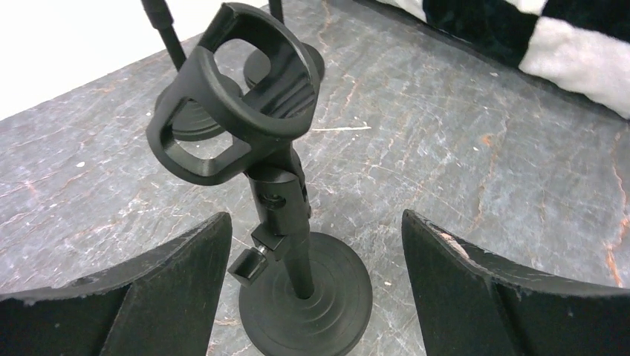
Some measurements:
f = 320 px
With respect to the gripper tips, the lateral displacement of the black clip stand @ (304,300) is 1.1 centimetres to the left.
Along where the gripper points, the separation between its tips and the black clip stand @ (304,300) is 1.1 centimetres.
